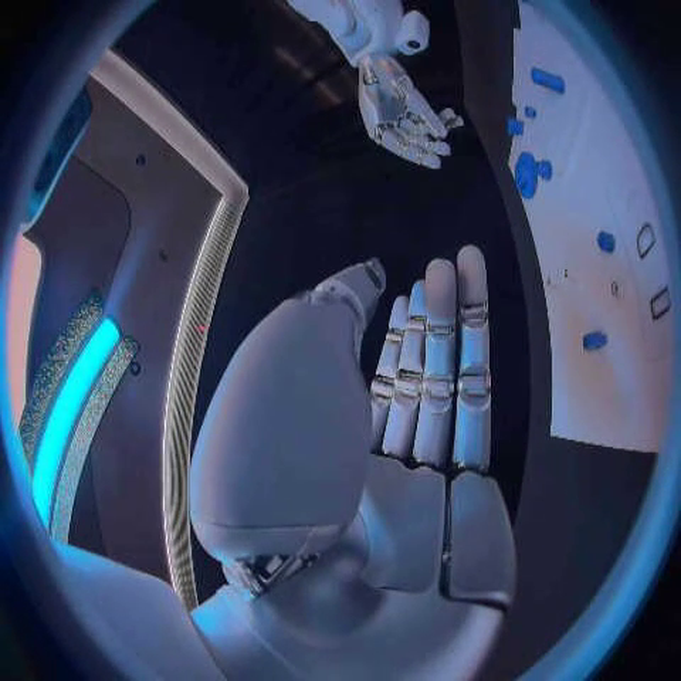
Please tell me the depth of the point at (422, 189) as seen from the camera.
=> 72.0 cm
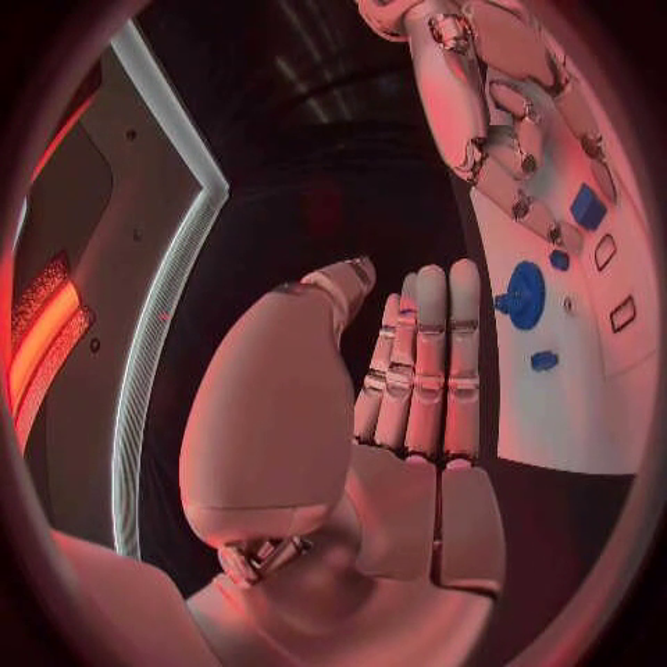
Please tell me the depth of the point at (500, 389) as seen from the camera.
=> 18.5 cm
